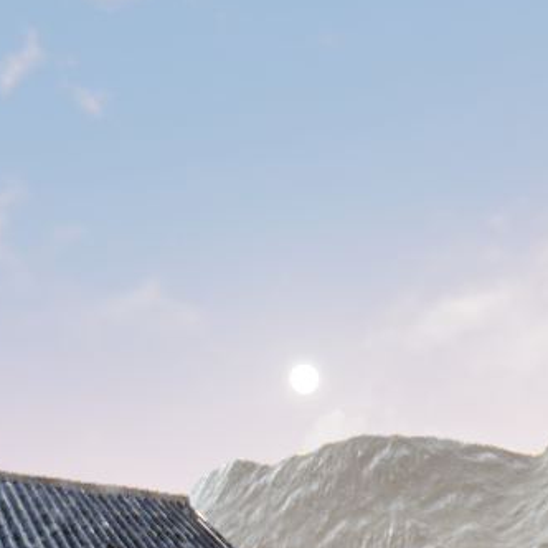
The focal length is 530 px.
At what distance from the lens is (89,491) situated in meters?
9.13

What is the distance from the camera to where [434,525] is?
85.0m

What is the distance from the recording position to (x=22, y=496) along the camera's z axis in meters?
7.91

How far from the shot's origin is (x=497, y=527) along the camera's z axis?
260ft

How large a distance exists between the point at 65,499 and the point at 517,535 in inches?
3140

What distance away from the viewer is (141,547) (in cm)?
801

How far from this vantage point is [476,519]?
274ft

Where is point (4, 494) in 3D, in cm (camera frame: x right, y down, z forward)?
(-390, 308, 764)

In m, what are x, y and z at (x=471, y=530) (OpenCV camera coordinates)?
(26.41, 34.42, 78.99)

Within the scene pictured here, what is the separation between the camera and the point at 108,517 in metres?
8.50

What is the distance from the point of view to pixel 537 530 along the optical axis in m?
72.4

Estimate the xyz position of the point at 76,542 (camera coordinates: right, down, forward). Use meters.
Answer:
(-2.67, 3.50, 7.27)

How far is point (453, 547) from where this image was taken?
76336mm
